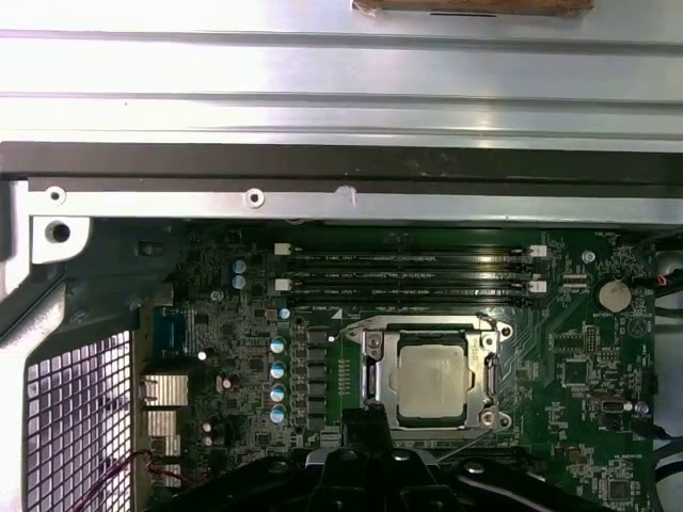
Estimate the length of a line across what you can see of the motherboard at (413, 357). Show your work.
True span ≈ 30.2 cm
Edge pixels: (154, 341), (653, 373)
Apparent span = √((653 − 154)² + (373 − 341)²) = 500 px
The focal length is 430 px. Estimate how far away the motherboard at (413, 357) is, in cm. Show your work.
Depth = focal length × true span ÷ apparent span = 430 × 30.2 ÷ 500 = 26.0 cm
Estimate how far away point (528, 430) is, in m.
0.260
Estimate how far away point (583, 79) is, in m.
0.281
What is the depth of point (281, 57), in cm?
27.6
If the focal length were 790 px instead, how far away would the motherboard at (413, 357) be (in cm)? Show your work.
Depth = focal length × true span ÷ apparent span = 790 × 30.2 ÷ 500 = 47.7 cm
